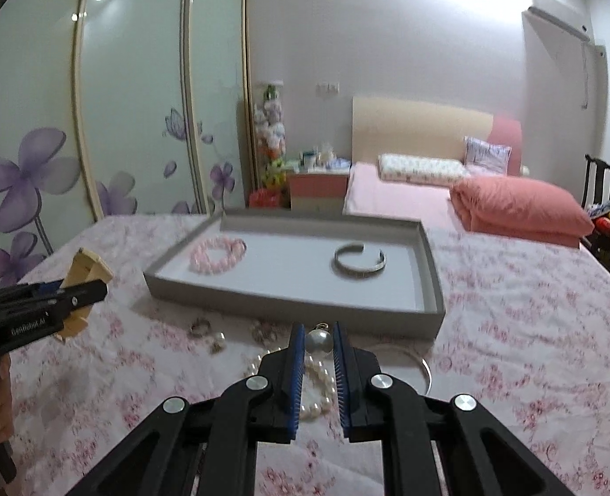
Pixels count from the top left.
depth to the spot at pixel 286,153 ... 2.23 m
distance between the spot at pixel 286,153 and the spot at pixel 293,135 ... 0.17 m
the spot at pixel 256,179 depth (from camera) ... 2.40 m
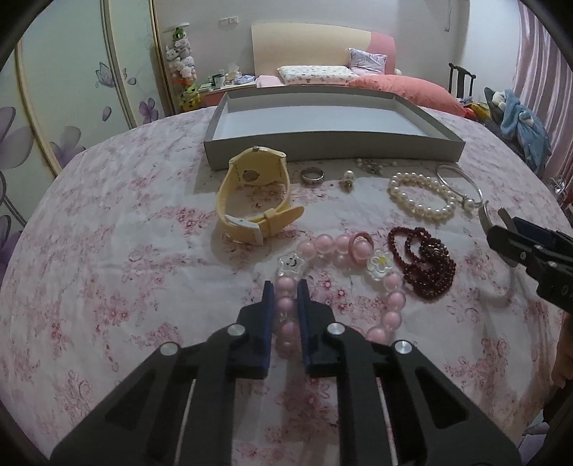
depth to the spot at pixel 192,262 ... 0.14 m
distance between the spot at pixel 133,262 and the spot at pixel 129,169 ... 0.17 m
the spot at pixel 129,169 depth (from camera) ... 0.23 m
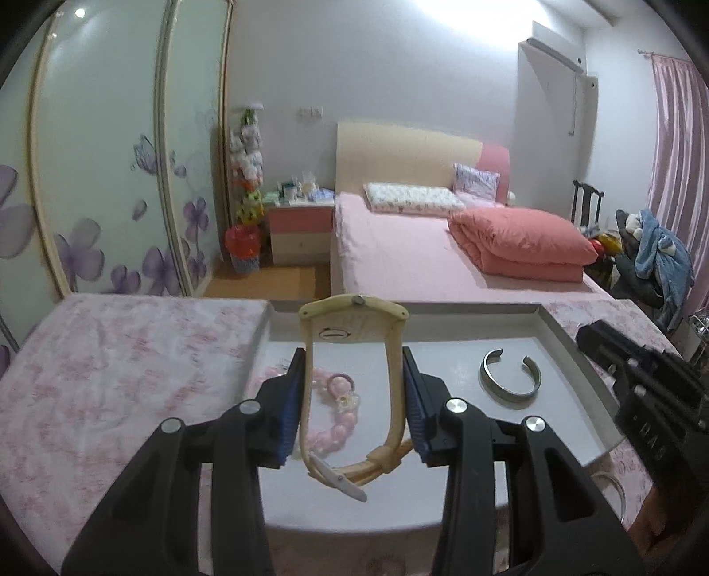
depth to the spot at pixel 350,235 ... 1.33 m
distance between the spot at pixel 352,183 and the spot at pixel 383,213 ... 0.49 m
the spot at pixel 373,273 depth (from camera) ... 1.03 m
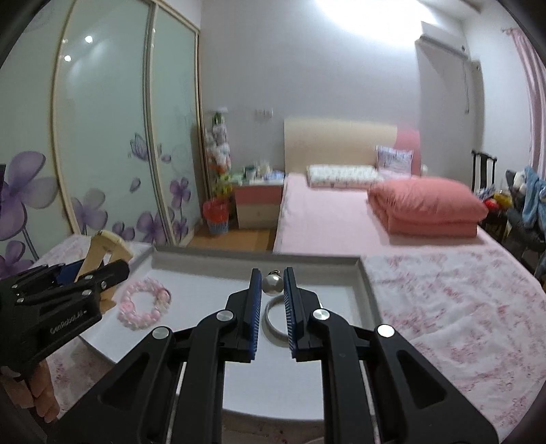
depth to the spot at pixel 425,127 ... 1.68 m
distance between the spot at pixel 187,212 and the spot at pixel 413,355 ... 1.99 m
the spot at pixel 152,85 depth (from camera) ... 1.11 m
